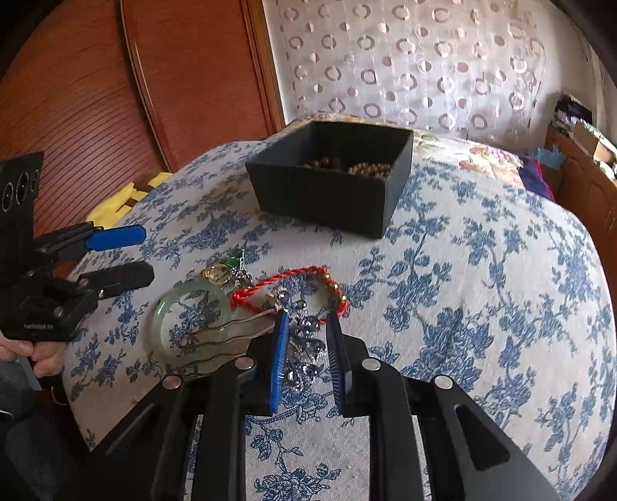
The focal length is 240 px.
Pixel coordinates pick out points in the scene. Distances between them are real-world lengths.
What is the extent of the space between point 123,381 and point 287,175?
0.218 metres

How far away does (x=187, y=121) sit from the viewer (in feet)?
2.598

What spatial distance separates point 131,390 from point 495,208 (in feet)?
1.236

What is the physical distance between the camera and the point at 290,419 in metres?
0.109

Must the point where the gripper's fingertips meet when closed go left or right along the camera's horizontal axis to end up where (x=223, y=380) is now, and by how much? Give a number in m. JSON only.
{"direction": "left", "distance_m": 0.028}

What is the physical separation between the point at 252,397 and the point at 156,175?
2.467 feet

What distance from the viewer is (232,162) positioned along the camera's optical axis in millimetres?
353

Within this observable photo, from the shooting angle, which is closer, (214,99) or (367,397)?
(367,397)

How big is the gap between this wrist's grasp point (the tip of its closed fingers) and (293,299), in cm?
3.6

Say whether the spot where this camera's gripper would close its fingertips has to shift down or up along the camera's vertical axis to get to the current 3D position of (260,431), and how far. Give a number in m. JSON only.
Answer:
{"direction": "down", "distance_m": 0.058}

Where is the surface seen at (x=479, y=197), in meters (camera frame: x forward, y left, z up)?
(0.207, -0.192, 0.070)

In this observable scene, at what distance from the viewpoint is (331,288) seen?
0.528 feet

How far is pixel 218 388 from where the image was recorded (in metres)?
0.062

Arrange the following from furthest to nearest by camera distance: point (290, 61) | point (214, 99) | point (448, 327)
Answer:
1. point (290, 61)
2. point (214, 99)
3. point (448, 327)

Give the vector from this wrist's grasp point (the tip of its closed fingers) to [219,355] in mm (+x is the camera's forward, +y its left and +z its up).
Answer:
(11, 59, -27)

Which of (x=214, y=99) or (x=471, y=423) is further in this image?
(x=214, y=99)

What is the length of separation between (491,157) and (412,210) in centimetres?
113.8

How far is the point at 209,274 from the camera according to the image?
0.607 feet

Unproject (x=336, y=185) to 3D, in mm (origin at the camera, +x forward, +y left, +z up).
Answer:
(166, -21, 55)

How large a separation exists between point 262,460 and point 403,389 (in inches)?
3.65

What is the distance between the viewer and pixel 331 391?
0.117 metres

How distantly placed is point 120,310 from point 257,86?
135.0cm

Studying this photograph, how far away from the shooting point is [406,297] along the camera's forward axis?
0.148 metres

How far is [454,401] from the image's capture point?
0.175 ft

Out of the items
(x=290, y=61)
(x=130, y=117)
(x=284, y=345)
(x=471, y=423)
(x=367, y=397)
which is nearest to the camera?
(x=471, y=423)

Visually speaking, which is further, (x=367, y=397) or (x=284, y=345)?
(x=284, y=345)

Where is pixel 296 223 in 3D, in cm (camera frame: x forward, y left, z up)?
(21.7, 1.0, 3.4)
